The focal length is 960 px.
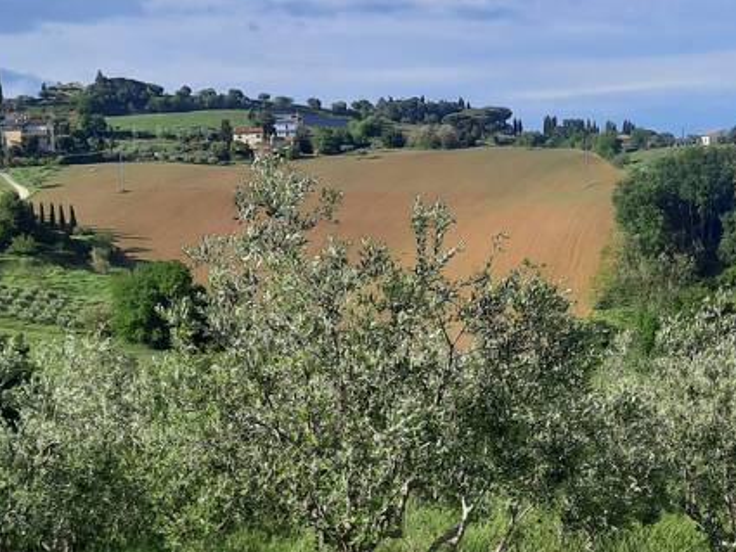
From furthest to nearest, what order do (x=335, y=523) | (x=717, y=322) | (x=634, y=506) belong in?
(x=717, y=322) > (x=634, y=506) > (x=335, y=523)

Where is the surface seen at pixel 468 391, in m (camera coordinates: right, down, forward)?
(1.10, 1.28, 10.41)

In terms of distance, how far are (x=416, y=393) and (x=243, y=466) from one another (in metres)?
2.24

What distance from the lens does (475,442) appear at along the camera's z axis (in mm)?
10595

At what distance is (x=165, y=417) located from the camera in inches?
498

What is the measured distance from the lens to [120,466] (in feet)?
50.6

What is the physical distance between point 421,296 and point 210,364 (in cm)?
259

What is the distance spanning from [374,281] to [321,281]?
26.2 inches

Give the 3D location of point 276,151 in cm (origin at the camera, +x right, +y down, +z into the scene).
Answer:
(-114, -153, 1196)

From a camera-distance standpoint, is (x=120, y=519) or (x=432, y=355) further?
(x=120, y=519)

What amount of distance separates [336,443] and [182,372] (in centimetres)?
205

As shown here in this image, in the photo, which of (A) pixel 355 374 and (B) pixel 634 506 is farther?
(B) pixel 634 506

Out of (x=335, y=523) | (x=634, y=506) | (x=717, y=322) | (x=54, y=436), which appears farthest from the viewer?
(x=717, y=322)

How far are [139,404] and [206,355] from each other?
5.48m

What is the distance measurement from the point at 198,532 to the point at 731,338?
433 inches

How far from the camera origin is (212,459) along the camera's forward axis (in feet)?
35.6

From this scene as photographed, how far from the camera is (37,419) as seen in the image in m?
16.2

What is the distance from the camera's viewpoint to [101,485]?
50.1 ft

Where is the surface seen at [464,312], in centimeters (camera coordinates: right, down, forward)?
(110, 43, 1094)

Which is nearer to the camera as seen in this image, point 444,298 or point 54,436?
point 444,298

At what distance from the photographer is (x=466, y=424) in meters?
10.5

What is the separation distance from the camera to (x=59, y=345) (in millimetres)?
20578

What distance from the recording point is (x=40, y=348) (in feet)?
65.6
